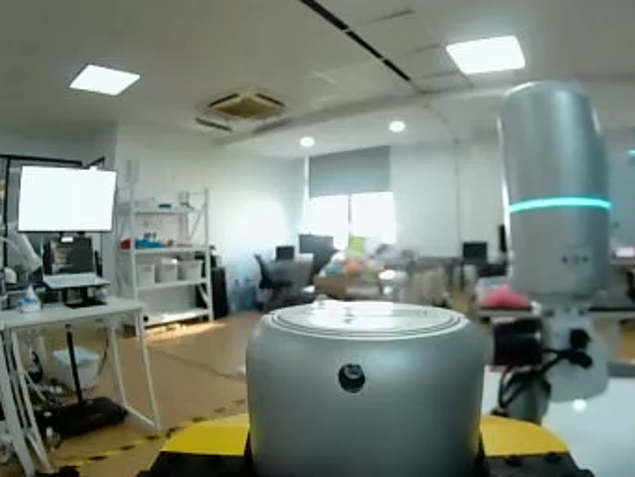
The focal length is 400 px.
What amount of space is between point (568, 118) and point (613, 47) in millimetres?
3378

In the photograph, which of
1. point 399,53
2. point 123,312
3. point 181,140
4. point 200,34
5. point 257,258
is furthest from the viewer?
point 257,258

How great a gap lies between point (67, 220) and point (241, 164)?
4.143 m

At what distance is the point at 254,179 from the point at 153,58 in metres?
3.221

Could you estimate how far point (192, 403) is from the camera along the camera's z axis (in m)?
2.371

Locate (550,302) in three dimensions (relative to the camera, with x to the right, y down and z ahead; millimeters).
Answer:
(191, 53, 283)

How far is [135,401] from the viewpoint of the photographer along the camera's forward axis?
2.317 metres

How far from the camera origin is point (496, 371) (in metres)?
0.704

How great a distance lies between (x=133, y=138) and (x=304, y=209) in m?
2.857

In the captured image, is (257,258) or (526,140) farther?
(257,258)

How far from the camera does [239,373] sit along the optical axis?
3019 mm

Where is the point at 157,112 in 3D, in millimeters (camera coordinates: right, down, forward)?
(-1967, -1502, 4333)

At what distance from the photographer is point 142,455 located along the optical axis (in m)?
1.652

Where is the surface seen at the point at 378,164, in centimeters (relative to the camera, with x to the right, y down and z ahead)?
(86.6, -105.7, 553.6)

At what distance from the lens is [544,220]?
0.278 meters

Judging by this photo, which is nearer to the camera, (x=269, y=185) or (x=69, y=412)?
(x=69, y=412)

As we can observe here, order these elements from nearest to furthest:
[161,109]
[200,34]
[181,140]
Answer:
[200,34] → [161,109] → [181,140]

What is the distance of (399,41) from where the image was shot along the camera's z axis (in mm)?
2886

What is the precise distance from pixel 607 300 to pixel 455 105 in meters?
3.134

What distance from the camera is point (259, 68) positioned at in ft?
11.050

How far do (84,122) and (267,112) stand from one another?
7.907 feet

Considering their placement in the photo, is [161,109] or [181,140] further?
[181,140]

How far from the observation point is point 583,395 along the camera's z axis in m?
0.254
